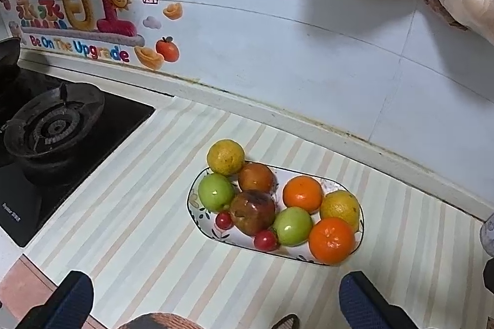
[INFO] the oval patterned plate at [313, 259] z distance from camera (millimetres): 399
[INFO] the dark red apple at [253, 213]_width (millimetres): 65
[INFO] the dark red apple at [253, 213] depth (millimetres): 405
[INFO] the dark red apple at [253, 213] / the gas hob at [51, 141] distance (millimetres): 444
